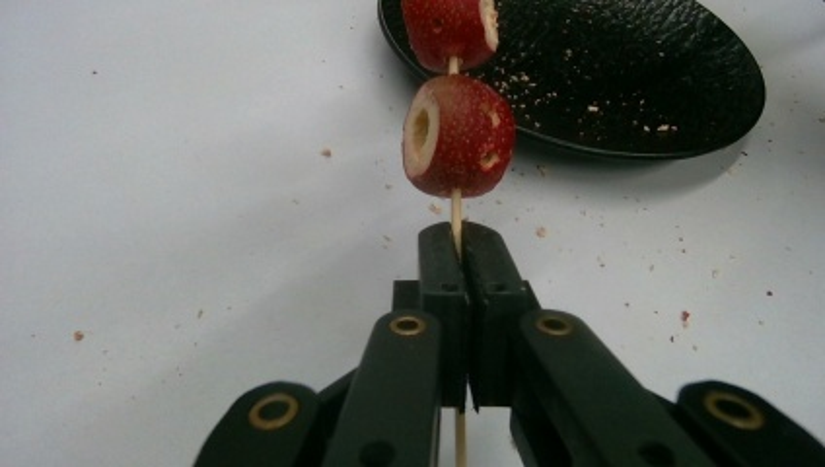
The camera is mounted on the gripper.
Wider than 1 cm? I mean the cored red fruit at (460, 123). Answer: Yes
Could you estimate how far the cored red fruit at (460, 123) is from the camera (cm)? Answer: Roughly 8.9 cm from the viewpoint.
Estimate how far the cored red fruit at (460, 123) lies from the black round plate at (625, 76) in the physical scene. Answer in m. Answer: Somewhere around 0.189 m.
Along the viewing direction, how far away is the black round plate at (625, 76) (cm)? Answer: That's 23.1 cm.
